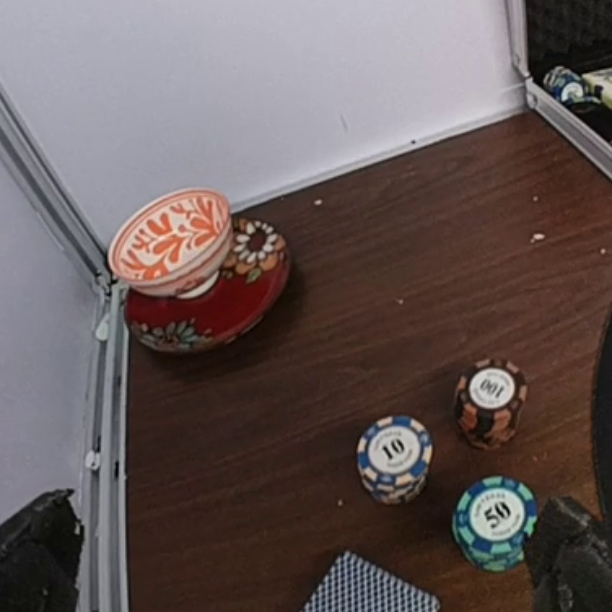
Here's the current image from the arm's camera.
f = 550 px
Measured only along the gripper's pointing direction, how far away from the fingertips is the red floral dish seen at <173, 324>?
Answer:
327 mm
Estimate how far the red floral dish seen at <173, 324> sits to the left or right of the gripper tips.
Answer:
111 mm to the left
